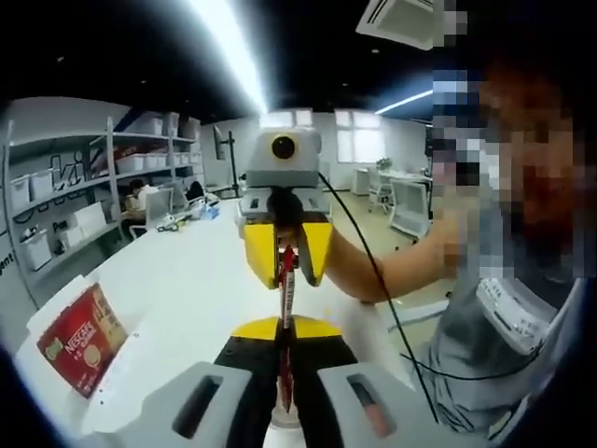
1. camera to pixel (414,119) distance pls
Roughly 414.3 cm
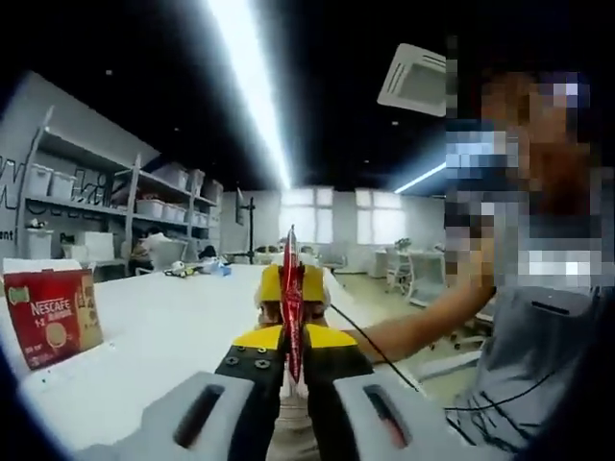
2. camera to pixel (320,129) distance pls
Roughly 278.9 cm
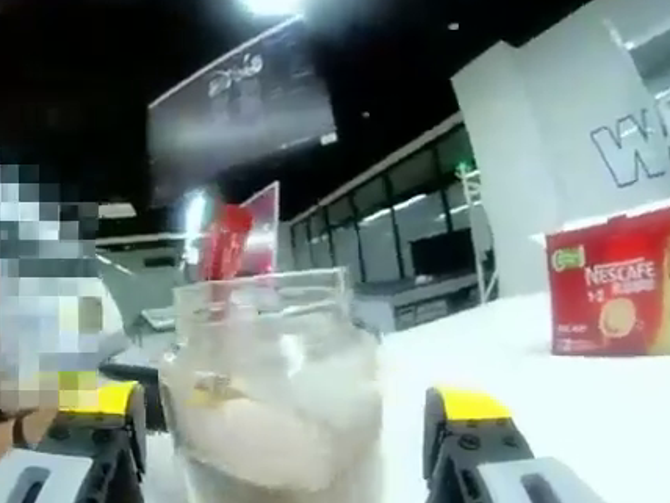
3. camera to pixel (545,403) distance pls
Roughly 32.7 cm
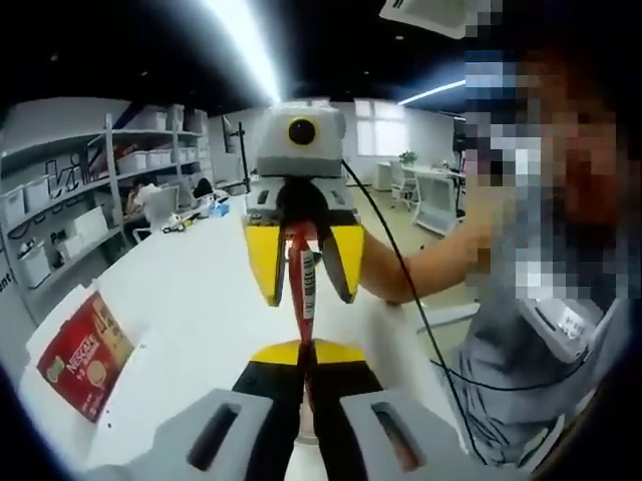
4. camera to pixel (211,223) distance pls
Roughly 107.3 cm
